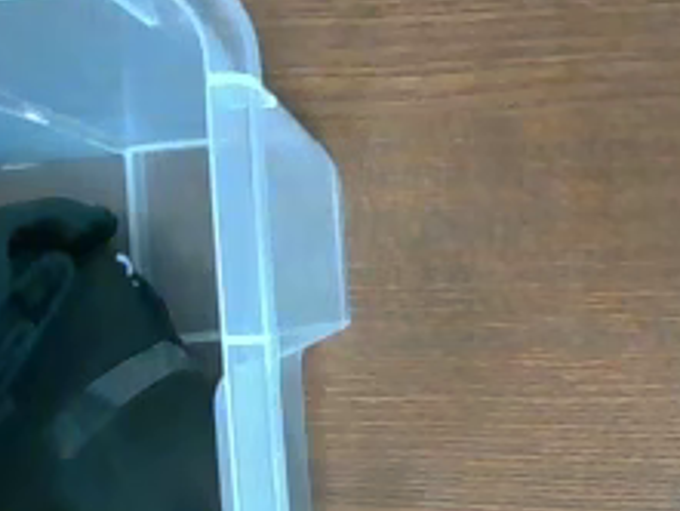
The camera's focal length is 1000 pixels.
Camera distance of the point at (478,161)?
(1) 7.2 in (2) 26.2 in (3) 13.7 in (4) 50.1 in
(3) 13.7 in
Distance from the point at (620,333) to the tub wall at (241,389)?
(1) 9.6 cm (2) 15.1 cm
(2) 15.1 cm
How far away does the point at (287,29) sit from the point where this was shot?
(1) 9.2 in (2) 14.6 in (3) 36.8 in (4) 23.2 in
(2) 14.6 in
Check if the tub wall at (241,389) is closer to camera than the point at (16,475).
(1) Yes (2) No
(1) Yes
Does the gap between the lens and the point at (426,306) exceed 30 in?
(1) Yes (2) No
(2) No
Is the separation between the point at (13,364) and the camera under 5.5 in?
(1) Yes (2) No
(2) No
